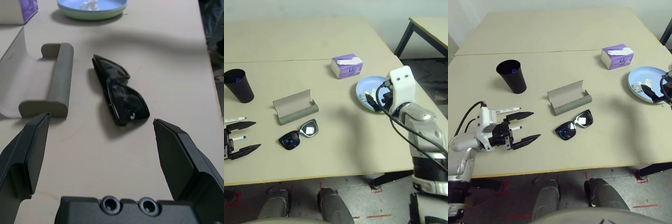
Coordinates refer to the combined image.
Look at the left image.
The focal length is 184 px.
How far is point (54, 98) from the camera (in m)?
0.212
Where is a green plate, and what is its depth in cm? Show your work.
Location: (93, 15)
Edges: (60, 10), (123, 10)
Size in pixels = 123 - 60 = 63 px
Physical size ~ 16.2 cm
Depth = focal length * physical size / size in pixels = 184 * 16.2 / 63 = 47.3 cm
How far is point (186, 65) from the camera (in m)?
0.307
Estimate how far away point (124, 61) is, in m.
0.319
